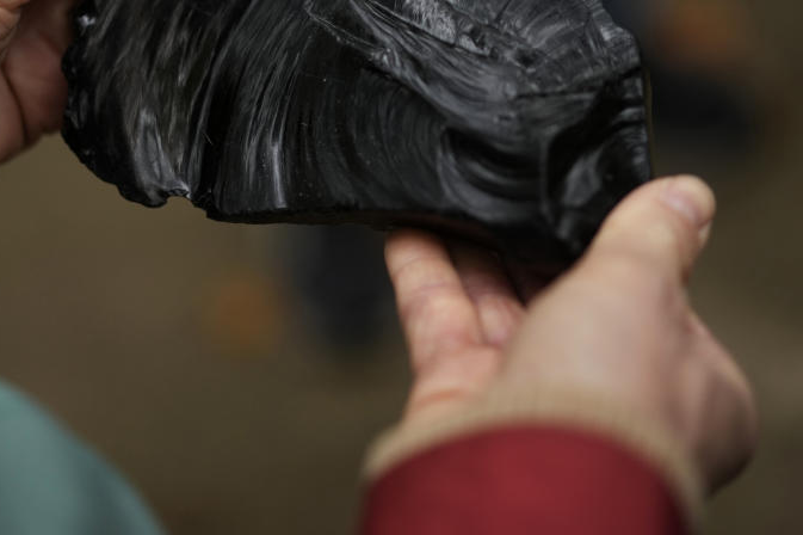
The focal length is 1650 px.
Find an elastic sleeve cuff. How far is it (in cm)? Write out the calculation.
Position in the image: (548, 419)
Edge pixels: (385, 431), (684, 450)
Span in the image = √((684 − 385)² + (450 − 431)²) = 300 px
Physical span ≈ 8.5 cm
Depth = focal length × physical span / span in the image = 1650 × 8.5 / 300 = 46.8 cm
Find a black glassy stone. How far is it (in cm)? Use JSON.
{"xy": [354, 55], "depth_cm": 59.9}
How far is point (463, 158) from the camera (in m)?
0.57
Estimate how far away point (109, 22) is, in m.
0.65
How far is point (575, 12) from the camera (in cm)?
58.0
